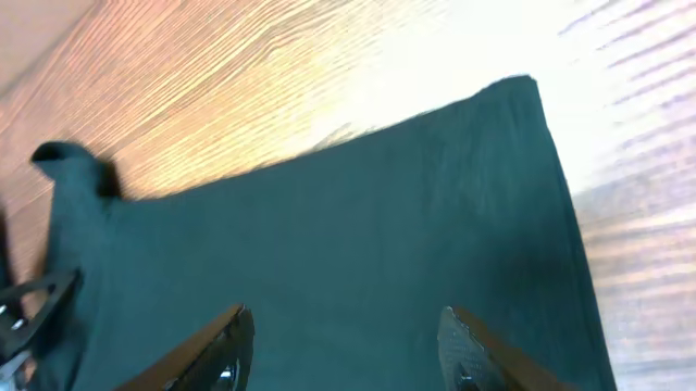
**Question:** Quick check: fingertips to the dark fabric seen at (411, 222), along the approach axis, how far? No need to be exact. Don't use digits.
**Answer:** five inches

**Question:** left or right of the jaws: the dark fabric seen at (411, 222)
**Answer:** right

